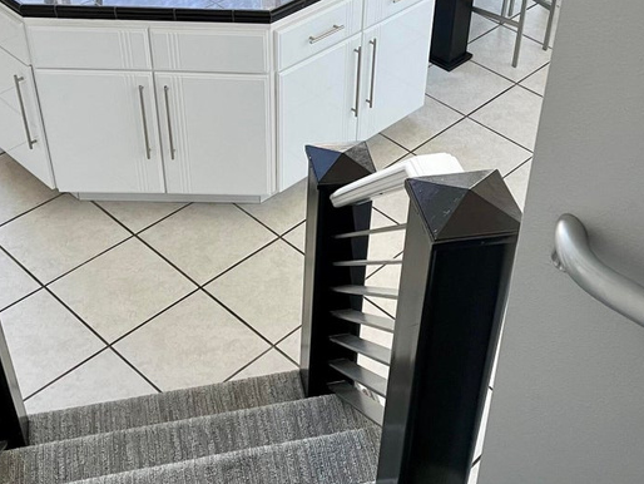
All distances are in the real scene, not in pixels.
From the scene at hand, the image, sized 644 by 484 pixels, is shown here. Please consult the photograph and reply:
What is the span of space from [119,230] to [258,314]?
0.67 m

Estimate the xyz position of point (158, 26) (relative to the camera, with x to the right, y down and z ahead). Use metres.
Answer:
(-0.52, -0.69, 3.12)

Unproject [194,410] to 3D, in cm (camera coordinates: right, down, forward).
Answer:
(-35, 47, 279)

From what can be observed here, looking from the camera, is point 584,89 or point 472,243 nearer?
point 584,89

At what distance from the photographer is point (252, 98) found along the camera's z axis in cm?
331

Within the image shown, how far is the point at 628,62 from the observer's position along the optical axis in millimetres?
1054

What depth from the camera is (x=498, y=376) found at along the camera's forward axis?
4.91ft

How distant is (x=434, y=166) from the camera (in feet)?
5.79

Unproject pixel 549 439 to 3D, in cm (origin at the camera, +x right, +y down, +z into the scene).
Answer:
(34, 29, 147)

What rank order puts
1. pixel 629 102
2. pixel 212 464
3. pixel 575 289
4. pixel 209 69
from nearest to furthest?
pixel 629 102, pixel 575 289, pixel 212 464, pixel 209 69

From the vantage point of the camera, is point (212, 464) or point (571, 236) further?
point (212, 464)

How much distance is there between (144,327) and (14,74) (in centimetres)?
98

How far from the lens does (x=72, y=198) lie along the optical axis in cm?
374

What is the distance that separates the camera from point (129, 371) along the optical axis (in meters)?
3.12

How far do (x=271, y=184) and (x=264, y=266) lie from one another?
0.32 metres

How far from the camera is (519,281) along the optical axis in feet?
4.48

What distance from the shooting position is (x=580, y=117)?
3.74 ft

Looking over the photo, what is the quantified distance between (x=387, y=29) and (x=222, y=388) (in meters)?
1.52

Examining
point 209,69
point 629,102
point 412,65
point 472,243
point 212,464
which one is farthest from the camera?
point 412,65

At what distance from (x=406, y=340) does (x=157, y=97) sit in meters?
1.85

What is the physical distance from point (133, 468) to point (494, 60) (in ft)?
9.06

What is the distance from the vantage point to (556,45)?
3.64 ft

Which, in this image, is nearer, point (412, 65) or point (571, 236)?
point (571, 236)
